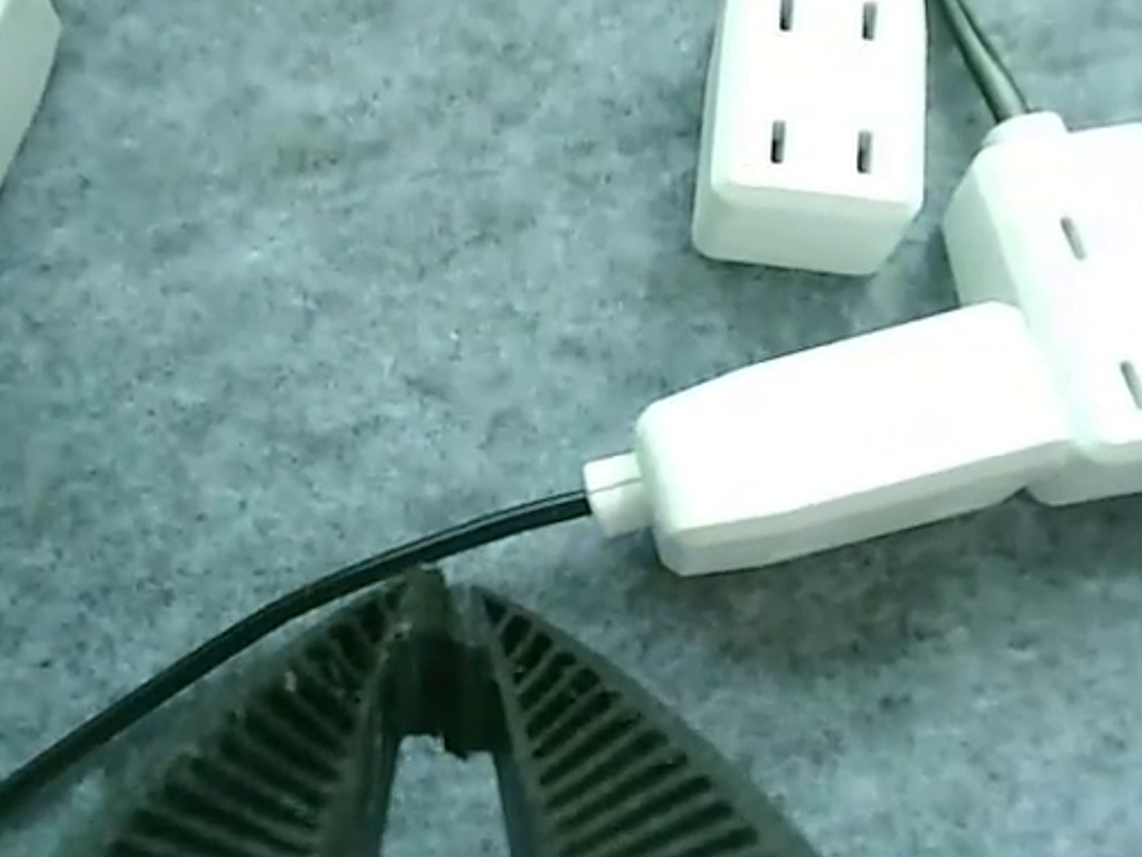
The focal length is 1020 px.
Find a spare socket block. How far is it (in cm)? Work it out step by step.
Location: (814, 69)
Endpoints: (707, 80), (925, 101)
Span in the image = √((925 − 707)² + (101 − 80)²) = 219 px
Real span ≈ 3.1 cm
Distance from the camera = focal length × real span / span in the image = 1020 × 3.1 / 219 = 14.4 cm
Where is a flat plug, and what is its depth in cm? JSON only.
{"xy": [833, 441], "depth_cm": 12.3}
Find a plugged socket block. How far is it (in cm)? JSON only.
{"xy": [1120, 306], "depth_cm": 13.1}
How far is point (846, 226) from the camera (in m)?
0.145
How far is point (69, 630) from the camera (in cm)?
14.7
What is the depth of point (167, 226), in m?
0.166
